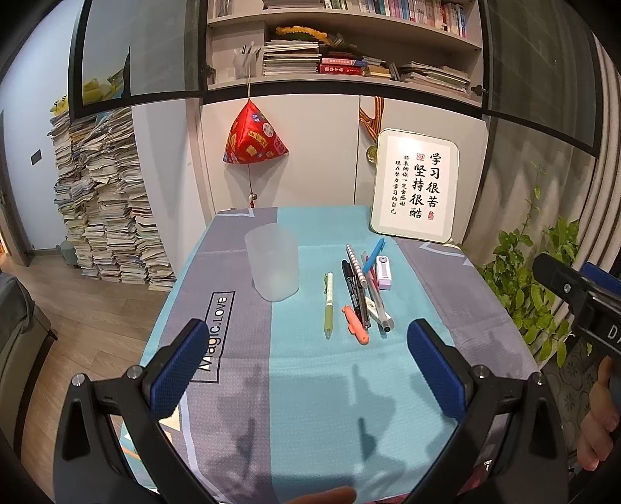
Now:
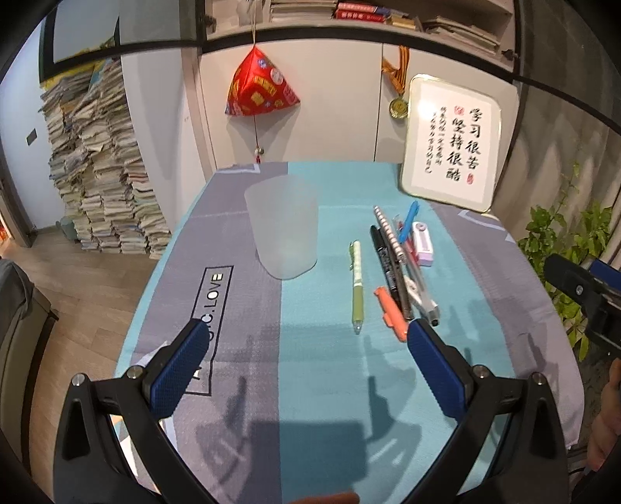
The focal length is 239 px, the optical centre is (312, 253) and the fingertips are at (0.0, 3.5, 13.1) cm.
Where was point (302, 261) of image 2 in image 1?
[288, 288]
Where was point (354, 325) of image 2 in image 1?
[325, 333]
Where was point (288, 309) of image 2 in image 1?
[277, 323]
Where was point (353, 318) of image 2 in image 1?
[325, 328]
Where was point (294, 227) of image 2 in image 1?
[280, 262]
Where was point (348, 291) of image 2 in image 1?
[322, 309]
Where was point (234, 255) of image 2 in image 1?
[235, 283]
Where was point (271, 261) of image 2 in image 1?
[264, 288]
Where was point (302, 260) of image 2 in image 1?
[288, 287]
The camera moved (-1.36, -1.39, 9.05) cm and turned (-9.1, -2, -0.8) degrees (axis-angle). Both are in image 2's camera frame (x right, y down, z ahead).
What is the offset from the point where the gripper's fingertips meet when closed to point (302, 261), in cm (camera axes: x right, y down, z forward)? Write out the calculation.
Same point in image 1: (288, 288)
Lens distortion: too large to triangulate
Depth: about 26.3 cm
Right of the camera = (x - centre x) * depth / focal length = (302 - 312) * 26.3 / 239 = -1.1 cm
Down from the camera = (y - centre y) * depth / focal length = (261 - 253) * 26.3 / 239 = 0.9 cm
Offset = (right, down, depth) - fingertips = (-1.1, 0.9, 26.3) - (0.0, 3.5, 13.1) = (-1.1, -2.6, 13.2) cm
Between the fingers? no
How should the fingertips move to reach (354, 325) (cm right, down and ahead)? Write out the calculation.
Same point in image 1: (325, 333)
Lens distortion: small
Without the rotation = (325, 333) rotated by (9.1, 2, 0.8) degrees = (332, 293)
Disparity in y = 293 - 325 = -32 px
Pixels from centre = 293 - 253 = 40 px
Depth = (focal length * move down - pixels from centre * move ahead) / disparity = (239 * (-1.39) - 40 * 9.05) / (-32) = (-332.21 - 362) / (-32) = -694.21 / (-32) = 21.7 cm
Right of the camera: about 4.0 cm
Down from the camera: about 6.9 cm
Offset = (right, down, depth) - fingertips = (4.0, 6.9, 21.7) - (0.0, 3.5, 13.1) = (4.0, 3.4, 8.6) cm
Between the fingers? no
